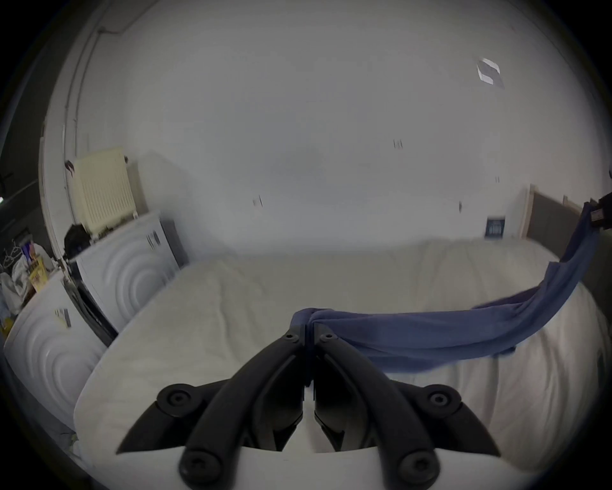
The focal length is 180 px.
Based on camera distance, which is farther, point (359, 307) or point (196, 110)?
point (196, 110)

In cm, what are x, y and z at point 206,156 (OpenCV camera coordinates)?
(-50.1, -45.0, 75.5)

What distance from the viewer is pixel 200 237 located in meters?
0.98

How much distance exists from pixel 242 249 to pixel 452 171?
1.14 meters

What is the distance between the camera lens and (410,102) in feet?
1.70

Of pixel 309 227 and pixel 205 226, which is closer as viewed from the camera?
pixel 309 227

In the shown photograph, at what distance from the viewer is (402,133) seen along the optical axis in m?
0.59

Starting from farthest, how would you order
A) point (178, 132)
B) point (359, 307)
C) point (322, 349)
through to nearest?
point (178, 132), point (359, 307), point (322, 349)

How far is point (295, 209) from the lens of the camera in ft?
2.67

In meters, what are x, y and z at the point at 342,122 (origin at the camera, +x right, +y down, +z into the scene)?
(0.145, -0.499, 0.616)

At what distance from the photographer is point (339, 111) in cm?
59.7

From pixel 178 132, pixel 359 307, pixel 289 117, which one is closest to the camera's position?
pixel 359 307

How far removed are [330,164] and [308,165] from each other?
93 millimetres

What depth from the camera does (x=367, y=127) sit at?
61.0cm

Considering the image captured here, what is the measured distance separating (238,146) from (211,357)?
82.1 cm

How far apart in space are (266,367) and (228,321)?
48.7 cm

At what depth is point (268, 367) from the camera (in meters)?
0.06

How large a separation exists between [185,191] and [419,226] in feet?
4.09

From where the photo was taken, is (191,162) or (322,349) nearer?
(322,349)

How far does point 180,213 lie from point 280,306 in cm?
89.4

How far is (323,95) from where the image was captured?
57.4 centimetres

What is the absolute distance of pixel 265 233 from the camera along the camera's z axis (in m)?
0.89

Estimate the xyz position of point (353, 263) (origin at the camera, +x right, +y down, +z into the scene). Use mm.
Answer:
(182, 71, 683)
